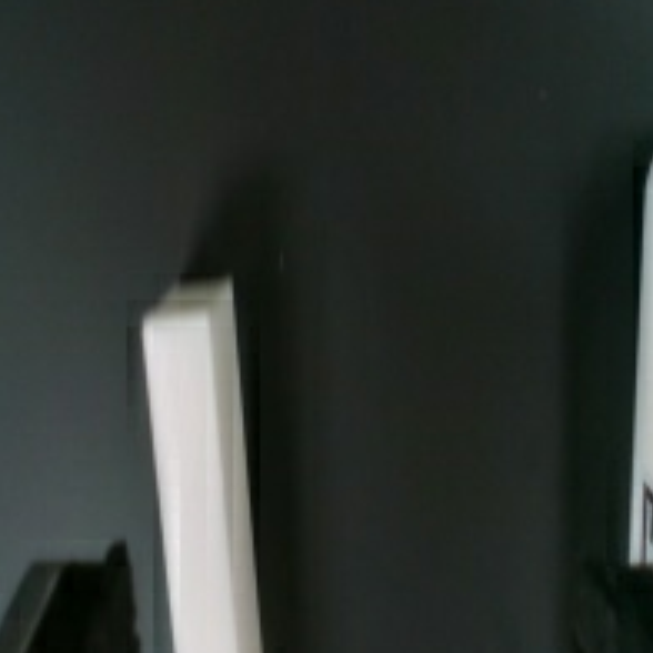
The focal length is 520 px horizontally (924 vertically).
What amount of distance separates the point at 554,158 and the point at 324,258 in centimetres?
8.0

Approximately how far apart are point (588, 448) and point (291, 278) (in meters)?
0.112

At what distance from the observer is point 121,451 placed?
0.665 feet

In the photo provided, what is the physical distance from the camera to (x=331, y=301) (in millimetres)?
190

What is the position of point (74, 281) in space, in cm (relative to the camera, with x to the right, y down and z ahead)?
(-9.3, -0.9, 19.4)

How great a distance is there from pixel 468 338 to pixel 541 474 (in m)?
0.040

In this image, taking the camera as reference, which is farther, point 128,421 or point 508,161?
point 128,421

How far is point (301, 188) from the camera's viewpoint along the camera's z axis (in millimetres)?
185

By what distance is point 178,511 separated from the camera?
0.175 metres

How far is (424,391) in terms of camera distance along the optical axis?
0.193 metres

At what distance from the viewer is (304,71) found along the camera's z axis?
180 mm

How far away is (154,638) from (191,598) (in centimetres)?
4.6

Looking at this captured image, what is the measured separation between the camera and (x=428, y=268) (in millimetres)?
186

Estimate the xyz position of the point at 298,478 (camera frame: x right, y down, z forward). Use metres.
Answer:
(-0.011, 0.032, 0.200)

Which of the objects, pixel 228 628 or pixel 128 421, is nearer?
pixel 228 628

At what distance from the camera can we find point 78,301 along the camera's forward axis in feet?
0.641

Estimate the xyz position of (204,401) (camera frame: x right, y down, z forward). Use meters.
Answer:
(-0.040, 0.014, 0.171)

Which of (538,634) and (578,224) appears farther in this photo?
(538,634)

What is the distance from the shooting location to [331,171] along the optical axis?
0.602 feet

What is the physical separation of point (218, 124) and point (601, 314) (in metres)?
0.138
